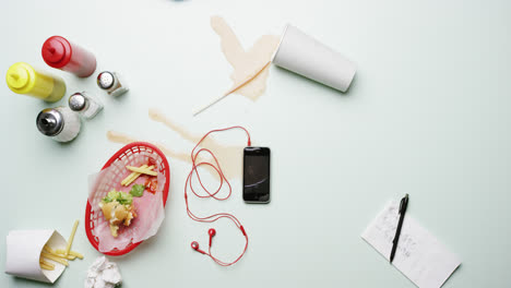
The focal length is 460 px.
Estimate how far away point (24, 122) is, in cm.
98.4
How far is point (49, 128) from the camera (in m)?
0.91
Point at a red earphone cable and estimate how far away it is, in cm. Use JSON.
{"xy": [213, 193], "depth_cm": 94.4}
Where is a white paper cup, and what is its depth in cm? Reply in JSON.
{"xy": [313, 60], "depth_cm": 89.7}
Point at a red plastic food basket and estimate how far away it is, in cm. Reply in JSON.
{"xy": [121, 157], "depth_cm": 95.0}
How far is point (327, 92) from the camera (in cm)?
94.4
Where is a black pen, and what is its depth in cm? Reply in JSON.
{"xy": [399, 225], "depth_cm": 92.2}
